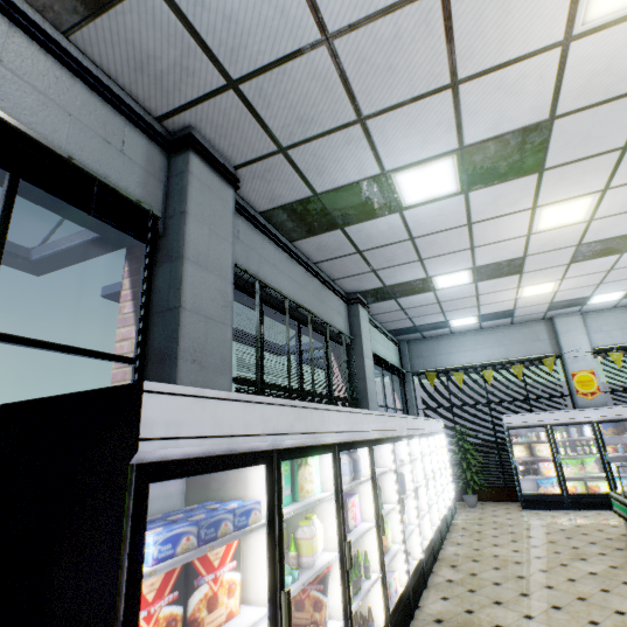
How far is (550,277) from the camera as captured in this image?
7918 millimetres

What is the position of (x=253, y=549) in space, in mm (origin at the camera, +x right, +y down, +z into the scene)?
(-337, 1355, 2162)

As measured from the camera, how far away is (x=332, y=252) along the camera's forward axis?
632cm

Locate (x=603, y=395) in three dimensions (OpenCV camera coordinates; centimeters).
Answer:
(783, 221, 982)

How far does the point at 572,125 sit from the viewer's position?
388 cm

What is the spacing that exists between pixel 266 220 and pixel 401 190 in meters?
1.88

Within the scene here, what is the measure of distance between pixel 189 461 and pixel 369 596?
10.2ft

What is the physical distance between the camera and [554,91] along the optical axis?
3468 millimetres

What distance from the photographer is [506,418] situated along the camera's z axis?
9.85 meters

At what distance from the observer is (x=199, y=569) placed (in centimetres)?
182

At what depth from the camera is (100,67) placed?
121 inches

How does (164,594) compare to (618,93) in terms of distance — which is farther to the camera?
(618,93)

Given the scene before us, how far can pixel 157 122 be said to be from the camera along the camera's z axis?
3.61 meters

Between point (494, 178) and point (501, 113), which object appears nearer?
point (501, 113)

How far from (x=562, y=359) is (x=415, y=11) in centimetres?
1088

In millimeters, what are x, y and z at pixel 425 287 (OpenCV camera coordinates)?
(2469, -563, 8098)

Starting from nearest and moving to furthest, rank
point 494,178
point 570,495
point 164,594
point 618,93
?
point 164,594, point 618,93, point 494,178, point 570,495

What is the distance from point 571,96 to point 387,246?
10.3 feet

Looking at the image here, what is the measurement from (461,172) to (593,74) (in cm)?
147

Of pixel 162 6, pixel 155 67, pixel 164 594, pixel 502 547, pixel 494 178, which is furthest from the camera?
pixel 502 547

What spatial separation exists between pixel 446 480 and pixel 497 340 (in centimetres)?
484

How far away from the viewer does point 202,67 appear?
3.11 meters

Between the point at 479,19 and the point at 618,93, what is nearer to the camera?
the point at 479,19
